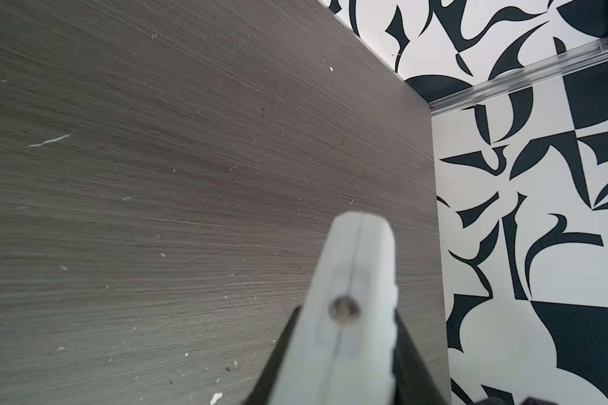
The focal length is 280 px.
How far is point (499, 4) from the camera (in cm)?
53.1
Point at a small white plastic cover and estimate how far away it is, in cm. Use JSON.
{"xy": [324, 349], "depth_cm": 6.9}
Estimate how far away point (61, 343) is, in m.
0.19
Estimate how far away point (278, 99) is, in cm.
37.6
